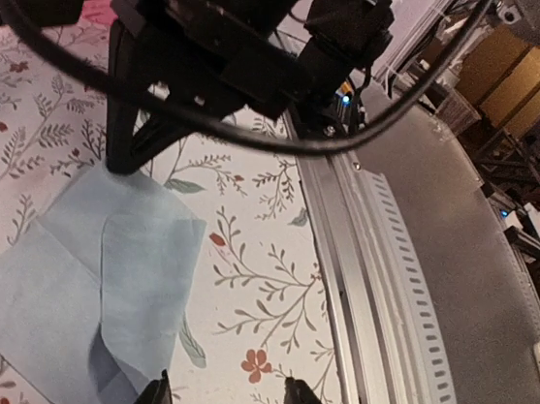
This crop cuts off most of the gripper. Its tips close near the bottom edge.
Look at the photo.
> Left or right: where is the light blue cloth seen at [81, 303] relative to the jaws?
left
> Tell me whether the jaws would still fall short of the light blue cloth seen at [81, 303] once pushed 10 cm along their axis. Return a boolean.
false
